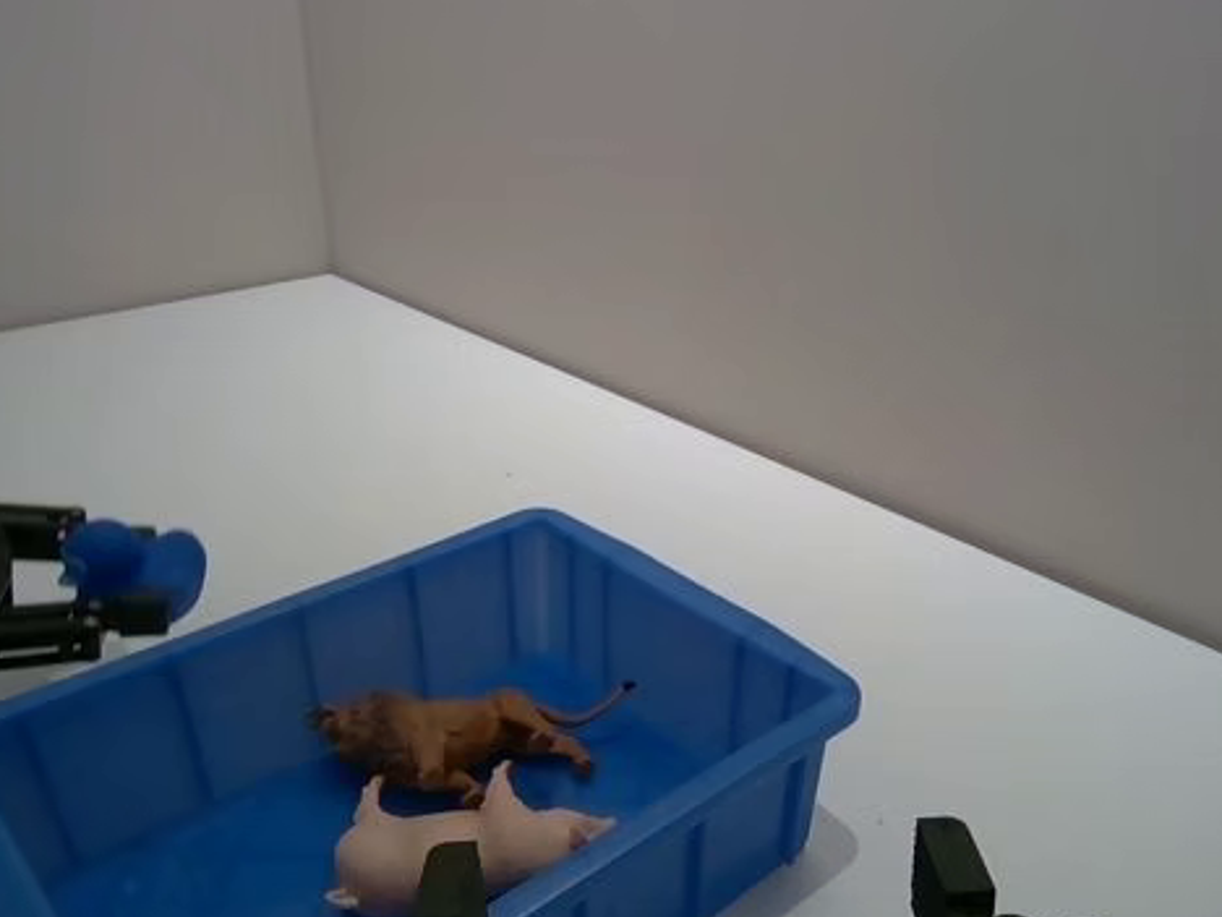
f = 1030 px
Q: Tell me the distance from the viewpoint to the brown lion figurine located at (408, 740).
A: 14.4 inches
